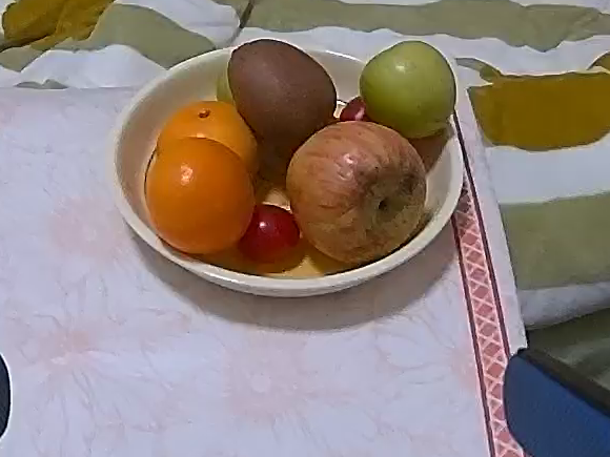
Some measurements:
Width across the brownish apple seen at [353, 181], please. 6.9 centimetres.
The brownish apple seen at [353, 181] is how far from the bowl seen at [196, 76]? 16.6 centimetres.
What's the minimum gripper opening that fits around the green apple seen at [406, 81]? 5.4 centimetres.
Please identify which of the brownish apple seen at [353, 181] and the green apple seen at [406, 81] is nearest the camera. The brownish apple.
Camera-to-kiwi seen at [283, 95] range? 42.1 centimetres.
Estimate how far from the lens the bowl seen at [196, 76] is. 50.1 centimetres.
